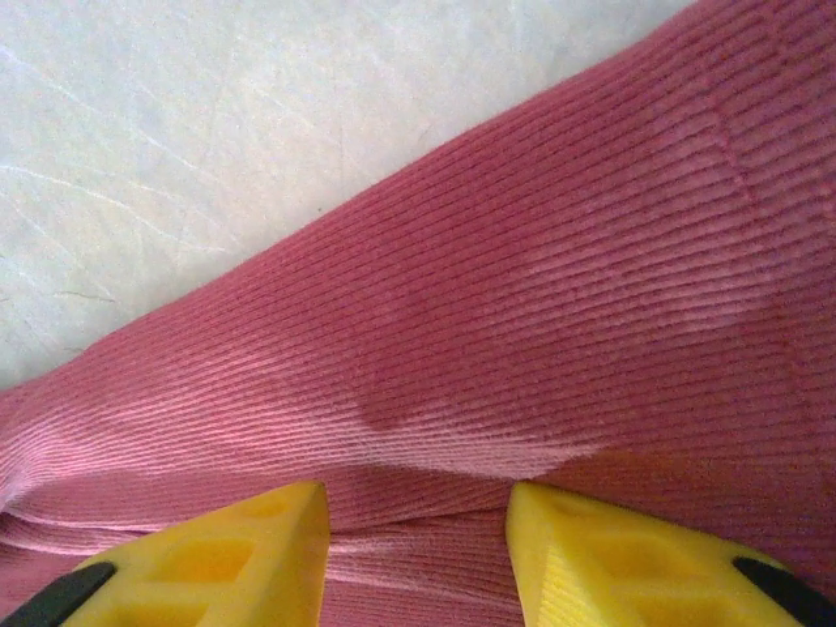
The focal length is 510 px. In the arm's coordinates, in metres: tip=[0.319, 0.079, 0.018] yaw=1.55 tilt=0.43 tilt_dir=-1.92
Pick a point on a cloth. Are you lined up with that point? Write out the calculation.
Cloth: at (581, 301)
Where the gripper would land: (440, 476)
Offset right in the image ≈ 0.024 m
Offset up in the image ≈ 0.040 m
Image right, in the arm's axes = (cos(yaw), sin(yaw)) = (cos(1.55), sin(1.55)) = (0.021, 1.000)
Image up, in the arm's axes = (-sin(yaw), cos(yaw)) = (-1.000, 0.021)
Move = offset right × image right + offset up × image up = 0.024 × (0.021, 1.000) + 0.040 × (-1.000, 0.021) = (-0.039, 0.025) m
New position = tip + move = (0.319, 0.079) + (-0.039, 0.025) = (0.280, 0.104) m
Length of the move = √((-0.039)² + 0.025²) = 0.046 m
Lined up (within 0.02 m)? 0.046 ≥ 0.02, so no
